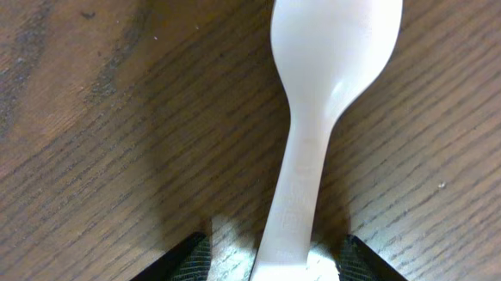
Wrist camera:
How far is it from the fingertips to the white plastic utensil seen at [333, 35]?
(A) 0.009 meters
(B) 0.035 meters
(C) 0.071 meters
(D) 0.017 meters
(C) 0.071 meters
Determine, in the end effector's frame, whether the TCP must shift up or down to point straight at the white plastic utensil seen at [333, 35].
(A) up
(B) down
(A) up
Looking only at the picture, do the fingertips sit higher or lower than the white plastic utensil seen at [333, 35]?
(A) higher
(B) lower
(B) lower
